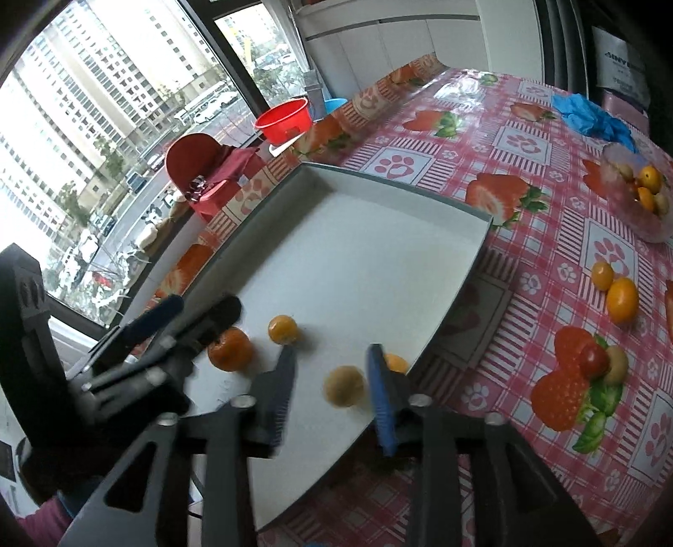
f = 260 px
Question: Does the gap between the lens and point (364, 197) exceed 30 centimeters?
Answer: No.

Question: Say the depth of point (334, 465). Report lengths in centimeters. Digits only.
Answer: 11.8

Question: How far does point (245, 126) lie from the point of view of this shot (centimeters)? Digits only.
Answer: 160.2

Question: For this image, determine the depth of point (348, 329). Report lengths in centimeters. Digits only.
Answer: 18.7

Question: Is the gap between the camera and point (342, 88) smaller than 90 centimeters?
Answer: No.

